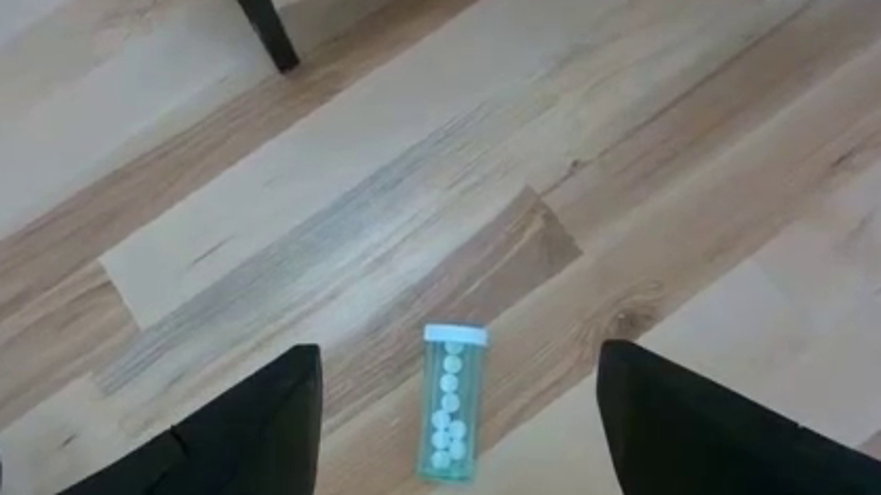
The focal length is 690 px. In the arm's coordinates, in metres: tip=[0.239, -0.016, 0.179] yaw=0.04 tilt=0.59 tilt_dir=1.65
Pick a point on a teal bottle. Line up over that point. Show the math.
Teal bottle: pixel (447, 424)
Where the gripper would land: (435, 405)
Offset right in the picture ≈ 0.005 m
Offset up in the picture ≈ -0.007 m
Picture right, in the arm's axes = (cos(yaw), sin(yaw)) = (cos(0.04), sin(0.04)) = (0.999, 0.040)
Picture up, in the arm's axes = (-sin(yaw), cos(yaw)) = (-0.040, 0.999)
Move = offset right * picture right + offset up * picture up = 0.005 * (0.999, 0.040) + (-0.007) * (-0.040, 0.999) = (0.005, -0.007) m
Goal = tip + move = (0.239, -0.016) + (0.005, -0.007) = (0.244, -0.023) m
Length of the move = sqrt(0.005^2 + (-0.007)^2) = 0.009 m
Already lined up (within 0.02 m)? 0.009 < 0.02, so yes
